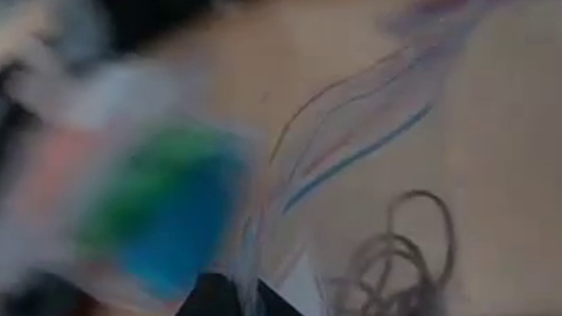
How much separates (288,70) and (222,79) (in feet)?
0.171

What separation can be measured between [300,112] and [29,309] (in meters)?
0.222

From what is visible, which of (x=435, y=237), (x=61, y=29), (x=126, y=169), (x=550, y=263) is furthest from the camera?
(x=61, y=29)

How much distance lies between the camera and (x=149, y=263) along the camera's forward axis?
0.338 meters

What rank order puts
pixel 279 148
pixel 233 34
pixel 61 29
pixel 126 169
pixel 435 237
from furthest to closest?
pixel 61 29
pixel 233 34
pixel 279 148
pixel 126 169
pixel 435 237

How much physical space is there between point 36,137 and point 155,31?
0.545 ft

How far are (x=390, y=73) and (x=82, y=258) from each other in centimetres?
23.3

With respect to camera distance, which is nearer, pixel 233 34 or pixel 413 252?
pixel 413 252

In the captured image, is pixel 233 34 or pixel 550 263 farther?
pixel 233 34

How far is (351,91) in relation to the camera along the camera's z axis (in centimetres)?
39.6

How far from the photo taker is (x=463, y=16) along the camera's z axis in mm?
397

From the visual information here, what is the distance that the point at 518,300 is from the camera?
11.51 inches

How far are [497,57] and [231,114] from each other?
0.173 m

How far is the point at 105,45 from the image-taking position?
49.3cm

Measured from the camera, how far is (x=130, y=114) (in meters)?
0.347

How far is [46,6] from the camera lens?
1.895 ft

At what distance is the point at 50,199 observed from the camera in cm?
34.1

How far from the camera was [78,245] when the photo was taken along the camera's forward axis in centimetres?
35.8

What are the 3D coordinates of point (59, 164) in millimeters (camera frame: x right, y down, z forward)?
(-141, 4, 349)

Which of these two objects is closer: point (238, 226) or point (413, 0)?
point (238, 226)

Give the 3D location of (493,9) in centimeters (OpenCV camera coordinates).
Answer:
(13.0, -9.2, 39.2)

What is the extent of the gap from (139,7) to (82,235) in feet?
0.696

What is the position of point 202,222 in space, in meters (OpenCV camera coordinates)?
(-0.049, 0.040, 0.352)
